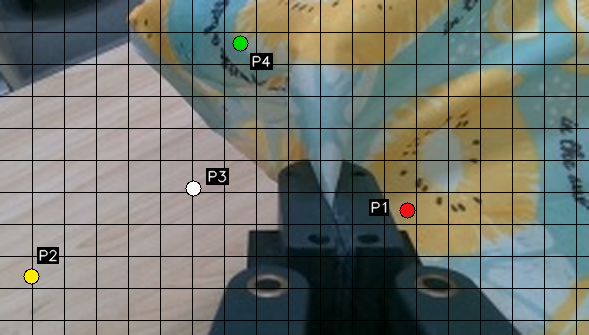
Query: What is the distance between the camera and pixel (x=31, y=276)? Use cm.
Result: 27.3 centimetres
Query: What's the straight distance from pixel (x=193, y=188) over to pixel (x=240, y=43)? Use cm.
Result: 19.0 centimetres
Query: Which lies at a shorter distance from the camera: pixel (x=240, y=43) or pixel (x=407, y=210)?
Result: pixel (x=240, y=43)
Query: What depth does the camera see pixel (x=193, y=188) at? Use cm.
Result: 30.4 centimetres
